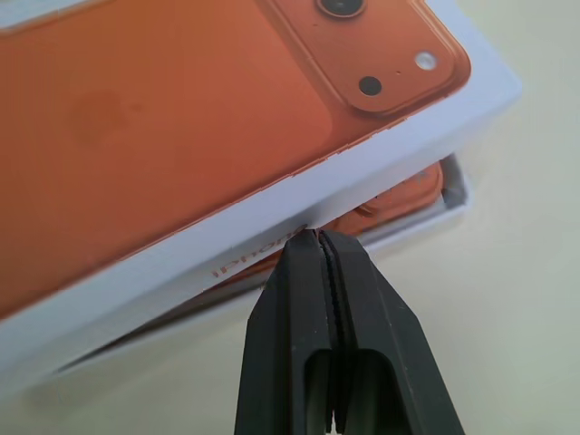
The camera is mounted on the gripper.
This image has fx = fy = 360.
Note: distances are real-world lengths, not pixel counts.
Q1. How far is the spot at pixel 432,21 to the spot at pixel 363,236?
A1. 0.072 metres

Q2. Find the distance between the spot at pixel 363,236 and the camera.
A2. 0.131 metres

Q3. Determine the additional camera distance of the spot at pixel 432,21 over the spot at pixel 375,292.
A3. 0.038 metres

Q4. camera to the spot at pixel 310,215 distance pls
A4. 0.094 metres

